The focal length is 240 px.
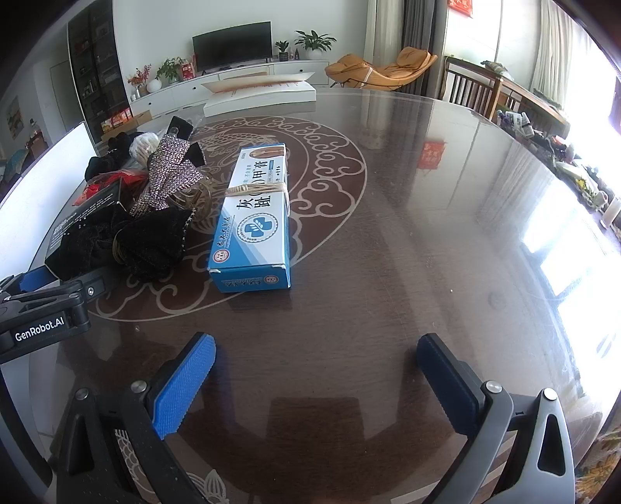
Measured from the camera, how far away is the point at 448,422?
88 millimetres

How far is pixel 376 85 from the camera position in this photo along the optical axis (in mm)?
1463

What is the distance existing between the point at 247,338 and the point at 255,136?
25.1cm

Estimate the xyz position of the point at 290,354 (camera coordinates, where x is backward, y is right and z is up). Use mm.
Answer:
(-113, -12, -43)

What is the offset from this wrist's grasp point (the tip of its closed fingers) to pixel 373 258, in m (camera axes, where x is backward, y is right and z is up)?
(-0.019, 0.037, 0.042)

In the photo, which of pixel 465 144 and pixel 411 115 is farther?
pixel 411 115

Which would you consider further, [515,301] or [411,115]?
[411,115]

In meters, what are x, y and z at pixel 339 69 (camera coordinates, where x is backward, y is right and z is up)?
(-1.485, 0.208, 1.648)

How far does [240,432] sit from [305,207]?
153 mm

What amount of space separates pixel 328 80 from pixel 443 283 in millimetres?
2890

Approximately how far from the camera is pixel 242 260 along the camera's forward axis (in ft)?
0.381

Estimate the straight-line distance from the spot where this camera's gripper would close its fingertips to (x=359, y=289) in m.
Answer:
0.035

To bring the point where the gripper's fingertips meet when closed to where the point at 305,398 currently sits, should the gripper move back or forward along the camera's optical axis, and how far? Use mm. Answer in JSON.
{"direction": "back", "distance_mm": 29}

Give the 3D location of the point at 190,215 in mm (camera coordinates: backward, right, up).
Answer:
(-137, -80, 33)

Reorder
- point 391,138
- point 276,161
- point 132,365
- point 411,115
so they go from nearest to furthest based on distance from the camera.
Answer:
point 132,365
point 276,161
point 391,138
point 411,115

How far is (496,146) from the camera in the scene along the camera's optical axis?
0.997 ft

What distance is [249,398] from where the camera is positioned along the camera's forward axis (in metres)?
0.099

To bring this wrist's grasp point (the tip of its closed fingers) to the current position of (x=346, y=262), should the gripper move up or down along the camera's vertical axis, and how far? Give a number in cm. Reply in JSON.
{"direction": "up", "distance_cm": 3.9}

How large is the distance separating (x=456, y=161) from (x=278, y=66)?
8.797 ft

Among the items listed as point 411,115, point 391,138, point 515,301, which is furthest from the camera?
point 411,115

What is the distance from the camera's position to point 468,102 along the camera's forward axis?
4.535 feet

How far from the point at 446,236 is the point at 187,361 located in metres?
0.182

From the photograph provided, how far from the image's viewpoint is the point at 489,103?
1145 mm

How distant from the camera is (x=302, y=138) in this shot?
0.254 meters

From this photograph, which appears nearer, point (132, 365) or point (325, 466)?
point (325, 466)

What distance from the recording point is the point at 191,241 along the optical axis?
15.8 cm

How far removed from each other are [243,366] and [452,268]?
0.469ft
